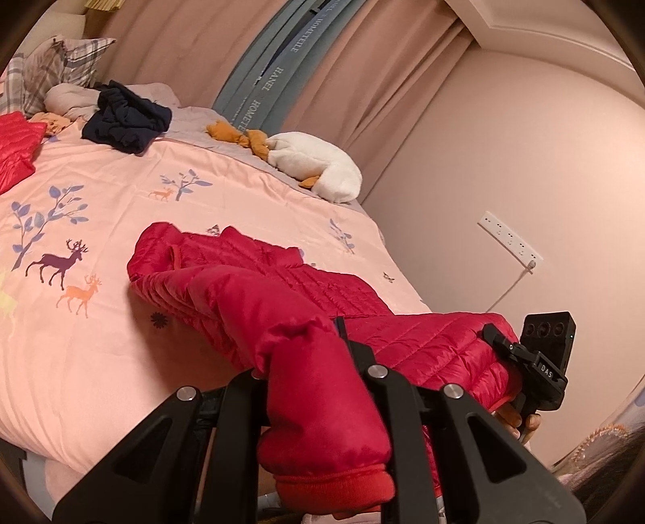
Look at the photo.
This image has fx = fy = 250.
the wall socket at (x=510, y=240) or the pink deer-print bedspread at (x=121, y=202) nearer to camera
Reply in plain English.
The pink deer-print bedspread sits closer.

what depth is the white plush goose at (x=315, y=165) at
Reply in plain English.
Somewhere near 0.940 meters.

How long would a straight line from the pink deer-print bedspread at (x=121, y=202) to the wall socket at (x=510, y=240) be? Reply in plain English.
The distance is about 1.520 meters.

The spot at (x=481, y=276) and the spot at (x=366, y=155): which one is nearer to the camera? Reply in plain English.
It looks like the spot at (x=481, y=276) is nearer.

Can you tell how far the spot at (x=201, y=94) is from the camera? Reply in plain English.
Roughly 1.028 meters.

